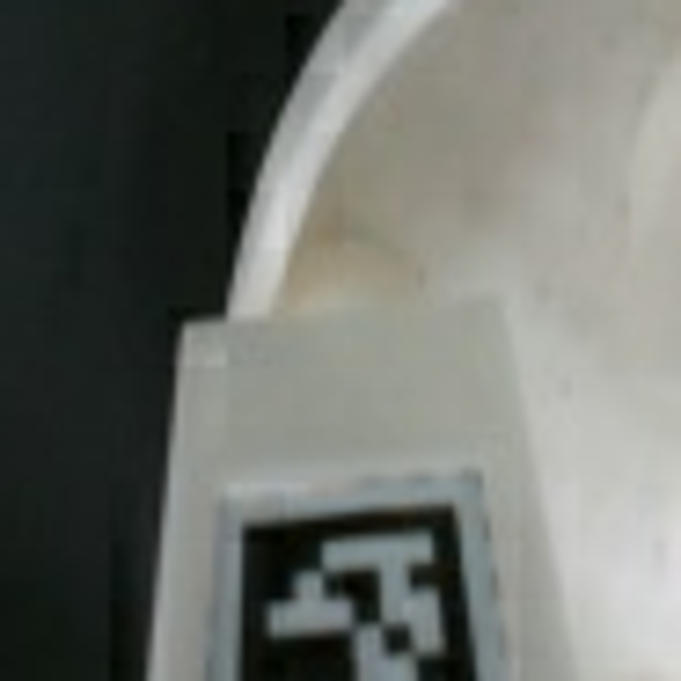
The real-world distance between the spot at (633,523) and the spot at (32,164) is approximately 9 centimetres.
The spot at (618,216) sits 16 centimetres from the camera.
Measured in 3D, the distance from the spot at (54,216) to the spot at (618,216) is 8 centimetres.
